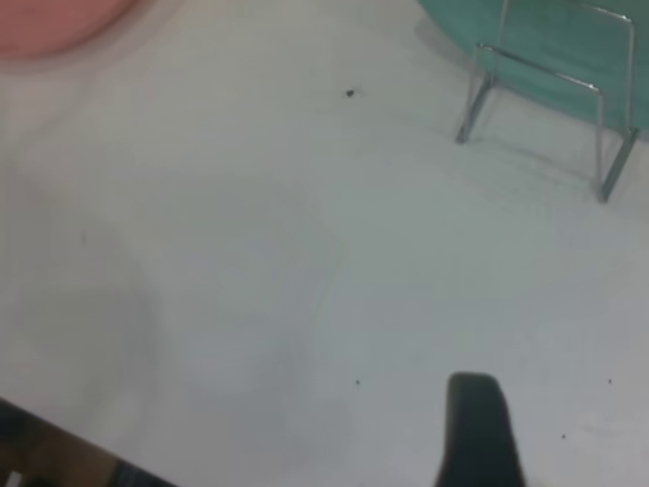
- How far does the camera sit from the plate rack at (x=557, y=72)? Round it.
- 16 inches
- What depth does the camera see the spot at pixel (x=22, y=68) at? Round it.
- 21 inches
